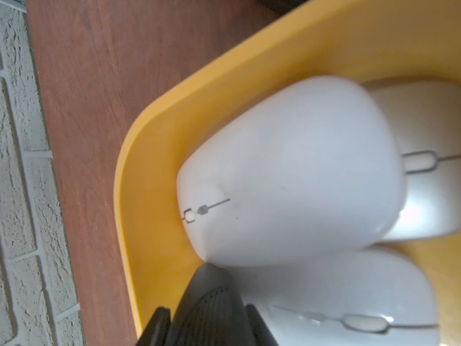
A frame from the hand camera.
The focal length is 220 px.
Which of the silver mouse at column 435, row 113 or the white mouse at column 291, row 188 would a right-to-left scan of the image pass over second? The white mouse
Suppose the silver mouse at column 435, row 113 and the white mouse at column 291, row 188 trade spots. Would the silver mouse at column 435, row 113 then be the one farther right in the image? No
